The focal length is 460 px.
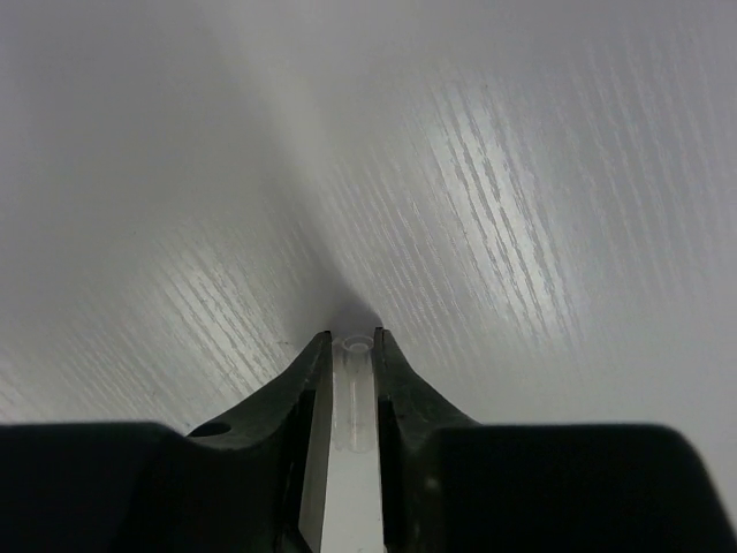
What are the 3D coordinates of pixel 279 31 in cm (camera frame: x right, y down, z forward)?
(-2.4, -6.6, 11.9)

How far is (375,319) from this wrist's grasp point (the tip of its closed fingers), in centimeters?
0.9

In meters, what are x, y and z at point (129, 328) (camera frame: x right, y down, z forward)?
(-0.077, 0.016, 0.145)

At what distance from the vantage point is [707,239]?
15.0 centimetres

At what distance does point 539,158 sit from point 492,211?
21 mm

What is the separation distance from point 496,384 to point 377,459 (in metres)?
0.052

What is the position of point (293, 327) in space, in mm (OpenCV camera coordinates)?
(-25, 16, 149)

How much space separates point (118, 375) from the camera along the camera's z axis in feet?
0.493

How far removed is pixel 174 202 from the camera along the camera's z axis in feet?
0.434

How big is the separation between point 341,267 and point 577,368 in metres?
0.094

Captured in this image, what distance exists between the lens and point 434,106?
5.08 inches

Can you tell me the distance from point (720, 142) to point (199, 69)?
0.155 m

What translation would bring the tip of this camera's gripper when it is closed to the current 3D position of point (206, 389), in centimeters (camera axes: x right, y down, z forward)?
(-5.1, 1.8, 0.6)

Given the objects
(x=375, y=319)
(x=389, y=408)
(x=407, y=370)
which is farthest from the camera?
(x=375, y=319)

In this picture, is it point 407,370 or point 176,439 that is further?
point 407,370

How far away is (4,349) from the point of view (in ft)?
0.473

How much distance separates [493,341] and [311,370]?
77 millimetres

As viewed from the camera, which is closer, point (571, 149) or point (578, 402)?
point (571, 149)

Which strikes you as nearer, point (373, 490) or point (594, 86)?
point (594, 86)

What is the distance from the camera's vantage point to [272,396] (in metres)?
0.089

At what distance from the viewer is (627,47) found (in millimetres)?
127

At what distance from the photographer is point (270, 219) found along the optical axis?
136 millimetres

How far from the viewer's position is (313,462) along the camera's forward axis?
8.8 cm

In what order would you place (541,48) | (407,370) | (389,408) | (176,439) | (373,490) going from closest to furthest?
(176,439) < (389,408) < (407,370) < (541,48) < (373,490)

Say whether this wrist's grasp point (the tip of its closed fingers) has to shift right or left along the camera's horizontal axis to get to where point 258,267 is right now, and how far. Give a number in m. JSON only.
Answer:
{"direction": "left", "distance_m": 0.030}

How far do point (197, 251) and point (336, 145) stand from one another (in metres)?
0.053

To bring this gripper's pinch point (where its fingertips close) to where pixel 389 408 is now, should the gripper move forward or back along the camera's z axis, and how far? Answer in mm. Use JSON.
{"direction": "back", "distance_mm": 66}
